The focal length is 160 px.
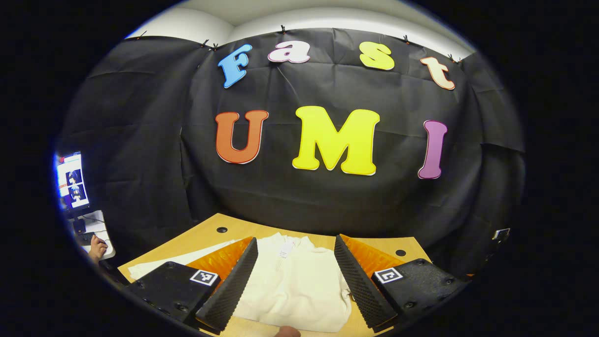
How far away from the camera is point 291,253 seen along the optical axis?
1.750 ft

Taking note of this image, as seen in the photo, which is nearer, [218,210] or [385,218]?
[385,218]

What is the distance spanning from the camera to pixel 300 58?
0.606m

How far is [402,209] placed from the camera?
602 mm

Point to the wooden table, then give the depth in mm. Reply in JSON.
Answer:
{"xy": [208, 233], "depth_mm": 602}

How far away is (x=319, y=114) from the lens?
0.617 meters

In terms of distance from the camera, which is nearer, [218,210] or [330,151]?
[330,151]

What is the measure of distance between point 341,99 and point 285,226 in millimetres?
720

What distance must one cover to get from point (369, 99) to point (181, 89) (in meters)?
1.071

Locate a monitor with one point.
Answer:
(72, 182)

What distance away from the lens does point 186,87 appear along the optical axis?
2.251ft

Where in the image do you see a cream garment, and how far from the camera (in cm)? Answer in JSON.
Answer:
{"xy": [299, 287], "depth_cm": 35.0}

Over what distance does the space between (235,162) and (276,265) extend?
573 millimetres

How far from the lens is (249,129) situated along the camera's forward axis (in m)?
0.718

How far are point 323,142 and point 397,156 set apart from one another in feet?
1.069

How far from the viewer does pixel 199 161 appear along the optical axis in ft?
2.577

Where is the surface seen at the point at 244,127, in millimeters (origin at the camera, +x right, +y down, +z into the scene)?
(-270, -233, 725)

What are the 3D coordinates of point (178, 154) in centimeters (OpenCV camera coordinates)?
(-75.1, -10.6, 76.9)

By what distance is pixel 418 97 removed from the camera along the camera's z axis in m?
0.489
